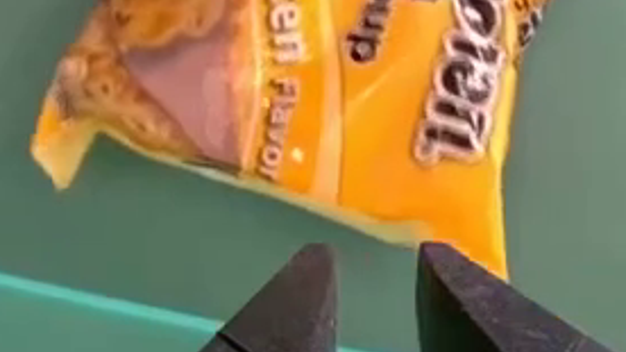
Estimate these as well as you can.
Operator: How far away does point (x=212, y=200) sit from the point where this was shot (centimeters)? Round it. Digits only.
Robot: 20
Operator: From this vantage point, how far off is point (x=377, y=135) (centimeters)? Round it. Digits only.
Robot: 16
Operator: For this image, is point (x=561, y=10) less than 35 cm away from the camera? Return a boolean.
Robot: True
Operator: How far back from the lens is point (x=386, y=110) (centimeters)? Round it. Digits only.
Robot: 16
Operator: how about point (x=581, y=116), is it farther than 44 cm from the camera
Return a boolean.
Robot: False
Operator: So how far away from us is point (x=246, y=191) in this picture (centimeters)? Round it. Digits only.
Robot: 20
